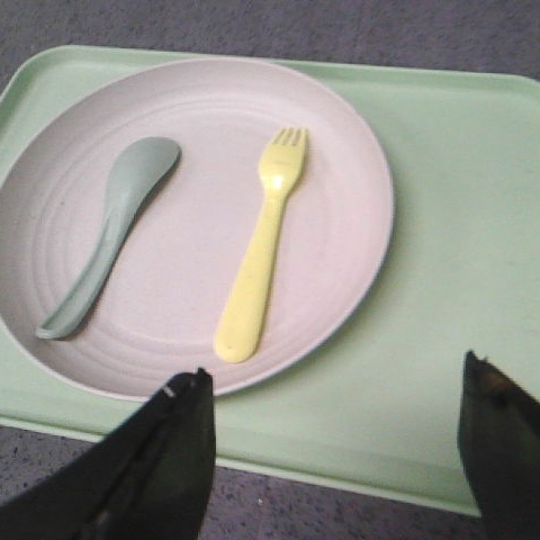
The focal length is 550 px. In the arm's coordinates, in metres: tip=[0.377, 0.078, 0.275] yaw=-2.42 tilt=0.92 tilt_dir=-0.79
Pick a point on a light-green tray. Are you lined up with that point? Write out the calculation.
Light-green tray: pixel (479, 276)
Going straight down, the gripper lands at: (367, 513)
Error right in the image ≈ 0.068 m
Error up in the image ≈ 0.116 m
Image right, in the arm's axes = (cos(yaw), sin(yaw)) = (cos(-2.42), sin(-2.42)) = (-0.751, -0.661)
Image up, in the arm's axes = (-sin(yaw), cos(yaw)) = (0.661, -0.751)
Move = error right · image right + error up · image up = 0.068 · (-0.751, -0.661) + 0.116 · (0.661, -0.751) = (0.026, -0.132) m
Goal = tip + move = (0.377, 0.078) + (0.026, -0.132) = (0.403, -0.054) m
Length of the move = √(0.026² + (-0.132)²) = 0.135 m
Lined up (within 0.02 m)? 0.135 ≥ 0.02, so no
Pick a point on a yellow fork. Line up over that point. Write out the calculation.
Yellow fork: pixel (240, 326)
Going straight down, the gripper lands at: (367, 513)
Error right in the image ≈ -0.061 m
Error up in the image ≈ 0.090 m
Image right, in the arm's axes = (cos(yaw), sin(yaw)) = (cos(-2.42), sin(-2.42)) = (-0.751, -0.661)
Image up, in the arm's axes = (-sin(yaw), cos(yaw)) = (0.661, -0.751)
Move = error right · image right + error up · image up = -0.061 · (-0.751, -0.661) + 0.090 · (0.661, -0.751) = (0.105, -0.027) m
Goal = tip + move = (0.377, 0.078) + (0.105, -0.027) = (0.482, 0.051) m
Length of the move = √(0.105² + (-0.027)²) = 0.108 m
Lined up before moving (within 0.02 m)? 0.108 ≥ 0.02, so no
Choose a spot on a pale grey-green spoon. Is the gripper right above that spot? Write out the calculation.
Pale grey-green spoon: pixel (147, 162)
Going straight down, the gripper lands at: (367, 513)
Error right in the image ≈ -0.120 m
Error up in the image ≈ 0.194 m
Image right, in the arm's axes = (cos(yaw), sin(yaw)) = (cos(-2.42), sin(-2.42)) = (-0.751, -0.661)
Image up, in the arm's axes = (-sin(yaw), cos(yaw)) = (0.661, -0.751)
Move = error right · image right + error up · image up = -0.120 · (-0.751, -0.661) + 0.194 · (0.661, -0.751) = (0.218, -0.066) m
Goal = tip + move = (0.377, 0.078) + (0.218, -0.066) = (0.595, 0.012) m
Length of the move = √(0.218² + (-0.066)²) = 0.228 m
Lined up (within 0.02 m)? 0.228 ≥ 0.02, so no
